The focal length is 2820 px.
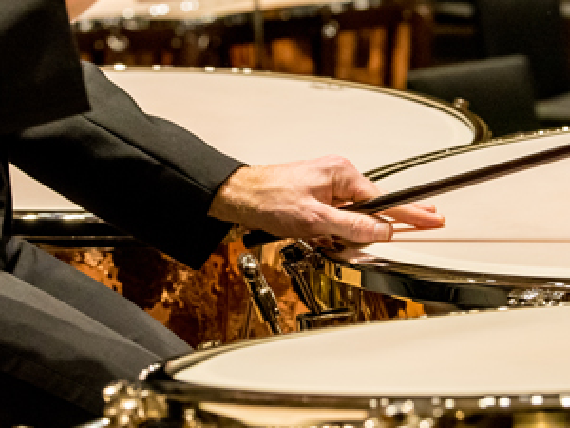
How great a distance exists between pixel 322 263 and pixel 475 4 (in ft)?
17.9

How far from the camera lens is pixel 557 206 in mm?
2913

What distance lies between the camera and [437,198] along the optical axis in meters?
3.02

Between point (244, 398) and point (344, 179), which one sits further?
point (344, 179)

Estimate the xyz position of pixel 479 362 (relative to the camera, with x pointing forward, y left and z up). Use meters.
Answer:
(1.80, -0.12, -0.09)

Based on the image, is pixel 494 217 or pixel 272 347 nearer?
pixel 272 347

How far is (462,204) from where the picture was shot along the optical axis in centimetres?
296

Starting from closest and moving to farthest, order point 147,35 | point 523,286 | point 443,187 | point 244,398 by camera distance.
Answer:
point 244,398 < point 523,286 < point 443,187 < point 147,35

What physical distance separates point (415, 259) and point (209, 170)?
0.39 meters

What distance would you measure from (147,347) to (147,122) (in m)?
0.29

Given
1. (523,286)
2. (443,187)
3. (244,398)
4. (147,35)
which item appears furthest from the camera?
(147,35)

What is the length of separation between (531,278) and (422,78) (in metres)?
3.58

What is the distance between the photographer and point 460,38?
1057 centimetres

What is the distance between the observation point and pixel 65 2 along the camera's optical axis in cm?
204

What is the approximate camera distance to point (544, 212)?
287cm

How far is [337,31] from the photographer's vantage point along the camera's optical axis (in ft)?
24.4

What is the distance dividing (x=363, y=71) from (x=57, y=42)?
5654 millimetres

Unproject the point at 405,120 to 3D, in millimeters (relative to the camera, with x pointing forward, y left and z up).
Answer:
(3951, -169, 131)

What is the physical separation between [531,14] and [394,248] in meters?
5.62

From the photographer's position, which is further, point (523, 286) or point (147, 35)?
point (147, 35)

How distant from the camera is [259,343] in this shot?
1978 mm

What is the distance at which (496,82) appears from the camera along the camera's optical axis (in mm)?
6252

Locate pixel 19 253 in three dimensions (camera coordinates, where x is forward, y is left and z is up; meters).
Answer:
(2.76, 0.26, -0.04)
